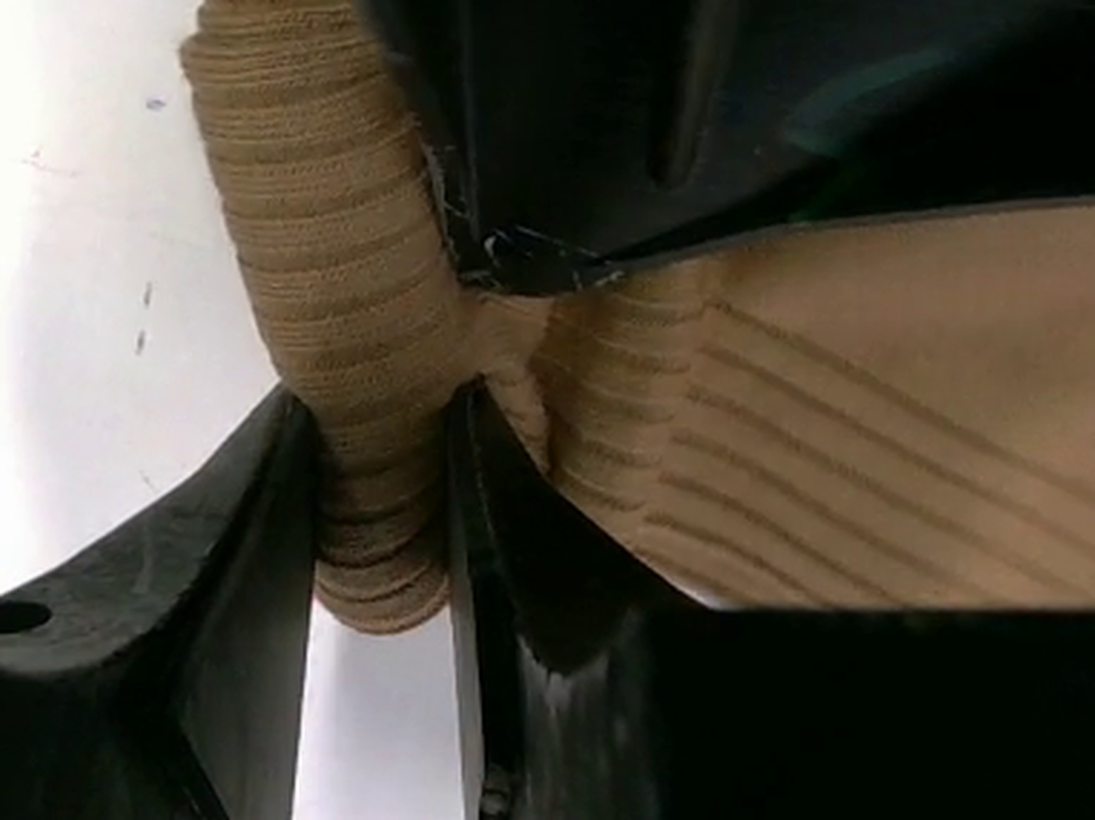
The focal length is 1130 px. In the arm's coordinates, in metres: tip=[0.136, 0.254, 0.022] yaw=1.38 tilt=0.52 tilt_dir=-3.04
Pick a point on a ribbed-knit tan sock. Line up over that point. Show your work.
Ribbed-knit tan sock: at (1013, 405)
Going straight down, the gripper lands at: (381, 404)
Offset right in the picture: about 0.081 m
Offset up in the picture: about 0.001 m
Picture right, in the arm's axes = (cos(yaw), sin(yaw)) = (cos(1.38), sin(1.38)) = (0.190, 0.982)
Picture up, in the arm's axes = (-sin(yaw), cos(yaw)) = (-0.982, 0.190)
Move = offset right * picture right + offset up * picture up = 0.081 * (0.190, 0.982) + 0.001 * (-0.982, 0.190) = (0.014, 0.080) m
New position = tip + move = (0.136, 0.254) + (0.014, 0.080) = (0.150, 0.334) m
Length of the move = sqrt(0.014^2 + 0.080^2) = 0.081 m
Lined up already (within 0.02 m)? 0.081 >= 0.02, so no
